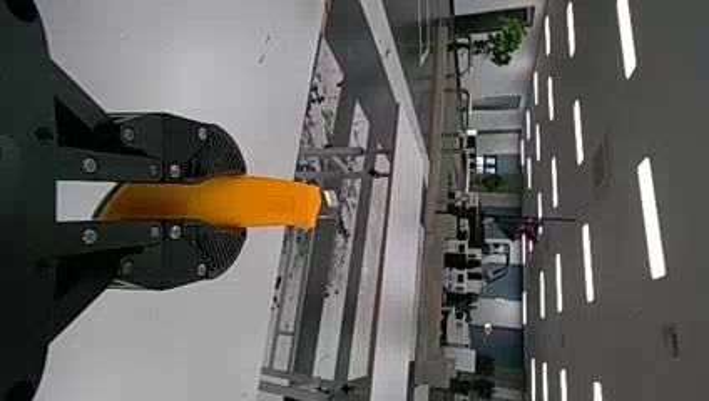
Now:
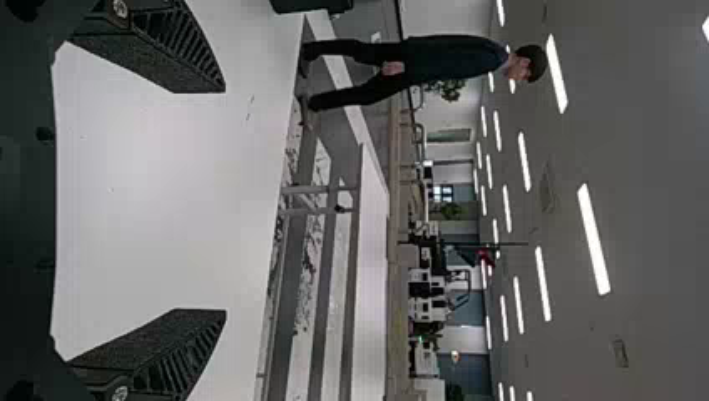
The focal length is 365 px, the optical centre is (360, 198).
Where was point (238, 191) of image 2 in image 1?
[249, 140]
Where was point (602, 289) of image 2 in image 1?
[656, 273]
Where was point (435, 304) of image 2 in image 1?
[471, 276]
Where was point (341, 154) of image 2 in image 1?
[379, 116]
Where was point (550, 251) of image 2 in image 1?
[600, 229]
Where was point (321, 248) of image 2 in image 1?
[356, 213]
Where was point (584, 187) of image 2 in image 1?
[646, 162]
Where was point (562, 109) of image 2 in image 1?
[629, 74]
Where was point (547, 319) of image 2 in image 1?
[590, 300]
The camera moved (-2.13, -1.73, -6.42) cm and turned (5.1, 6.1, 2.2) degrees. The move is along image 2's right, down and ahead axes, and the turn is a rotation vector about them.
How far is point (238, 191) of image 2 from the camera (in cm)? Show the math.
Same point in image 1: (249, 140)
Lens distortion: small
Without the rotation = (249, 140) rotated by (-5.1, -6.1, -2.2) degrees = (205, 177)
Shift in x = 205 − 238 = -33 px
Pixels from centre = 205 − 360 = -155 px
Depth = (focal length × move right − pixels from centre × move ahead) / shift = (365 × (-2.13) − (-155) × (-6.42)) / (-33) = (-777.45 − 995.1) / (-33) = -1772.55 / (-33) = 53.7 cm
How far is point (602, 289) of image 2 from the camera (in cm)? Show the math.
Same point in image 1: (656, 273)
Lens distortion: small
Without the rotation = (656, 273) rotated by (-5.1, -6.1, -2.2) degrees = (605, 290)
Shift in x = 605 − 602 = 3 px, too small to triangulate
Estimated depth ≈ 383.2 cm
